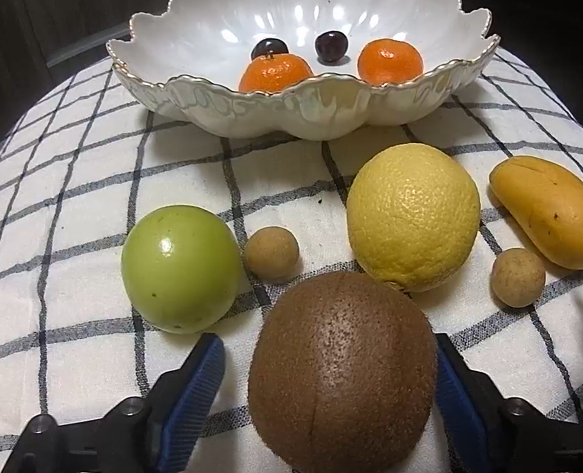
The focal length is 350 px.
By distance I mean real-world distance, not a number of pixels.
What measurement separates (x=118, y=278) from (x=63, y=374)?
0.057 meters

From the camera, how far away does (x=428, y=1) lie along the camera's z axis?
0.250m

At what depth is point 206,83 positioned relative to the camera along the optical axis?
0.452 feet

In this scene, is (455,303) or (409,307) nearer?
(409,307)

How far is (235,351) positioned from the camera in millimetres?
133

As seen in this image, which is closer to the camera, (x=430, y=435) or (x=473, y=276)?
(x=430, y=435)

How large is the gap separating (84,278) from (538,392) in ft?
0.733

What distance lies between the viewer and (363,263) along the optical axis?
0.127 meters

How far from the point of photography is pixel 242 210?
18.0cm

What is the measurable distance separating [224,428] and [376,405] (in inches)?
2.62

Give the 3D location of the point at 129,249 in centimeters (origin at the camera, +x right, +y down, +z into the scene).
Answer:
(-6.0, 0.4, 11.8)

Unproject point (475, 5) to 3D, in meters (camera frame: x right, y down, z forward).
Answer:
(0.376, -0.504, 0.541)

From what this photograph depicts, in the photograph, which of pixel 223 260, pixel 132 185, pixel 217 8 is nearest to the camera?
pixel 223 260

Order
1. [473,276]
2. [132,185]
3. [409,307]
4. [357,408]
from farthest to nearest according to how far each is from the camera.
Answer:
[132,185] > [473,276] > [409,307] > [357,408]

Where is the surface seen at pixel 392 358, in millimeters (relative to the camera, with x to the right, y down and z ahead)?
(25, 31, 82)

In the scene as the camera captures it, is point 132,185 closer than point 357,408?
No

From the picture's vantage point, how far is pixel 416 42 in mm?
264

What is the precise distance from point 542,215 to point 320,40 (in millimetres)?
211

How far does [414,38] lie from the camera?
265mm

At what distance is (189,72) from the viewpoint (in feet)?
0.863

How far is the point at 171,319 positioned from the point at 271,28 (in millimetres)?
309

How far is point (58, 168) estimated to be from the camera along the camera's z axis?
0.224 m

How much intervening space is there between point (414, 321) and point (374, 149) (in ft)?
0.453
